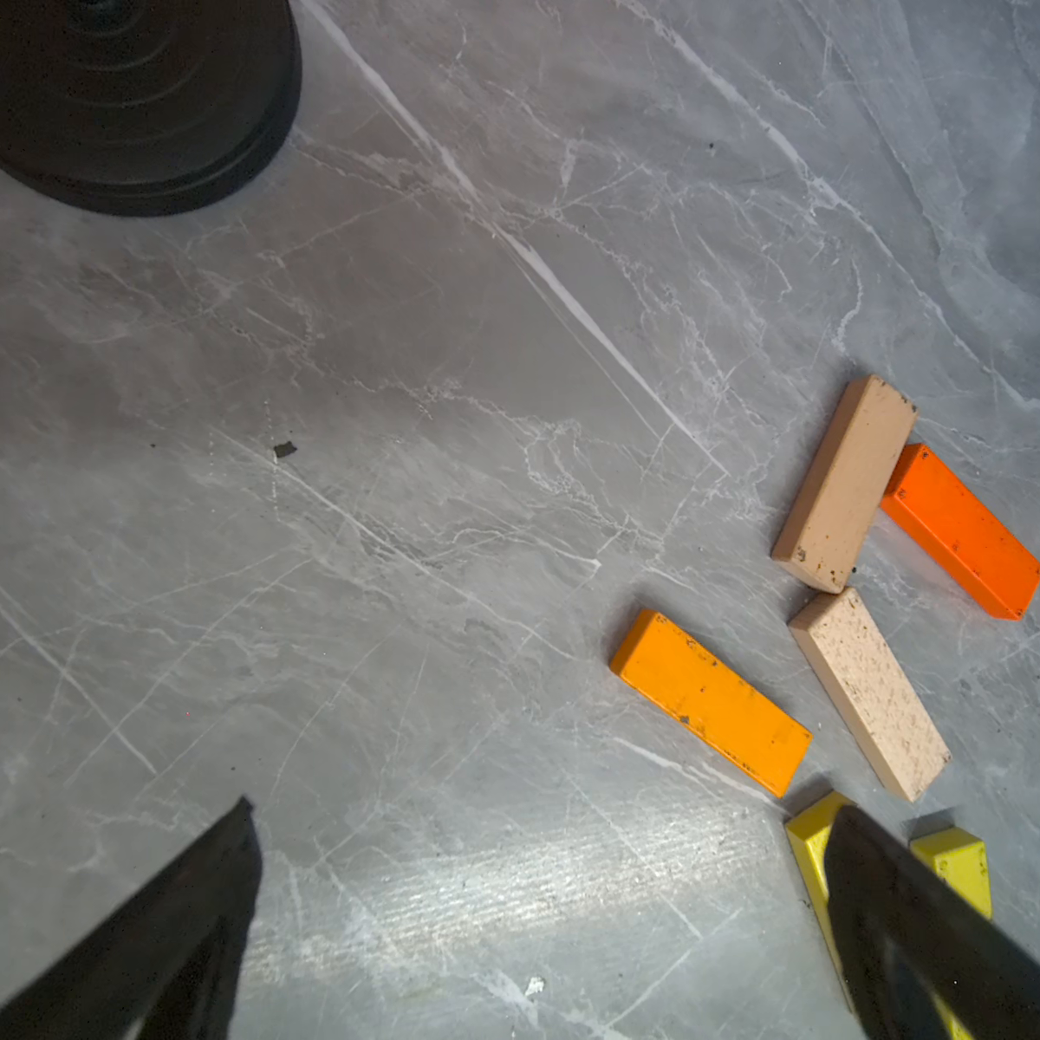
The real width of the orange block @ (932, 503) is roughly 3.3 cm.
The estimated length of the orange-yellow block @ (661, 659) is 8.9 cm.
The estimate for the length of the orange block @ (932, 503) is 9.0 cm.
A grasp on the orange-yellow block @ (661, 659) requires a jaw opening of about 2.7 cm.
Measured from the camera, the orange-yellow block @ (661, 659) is 22.4 cm away.
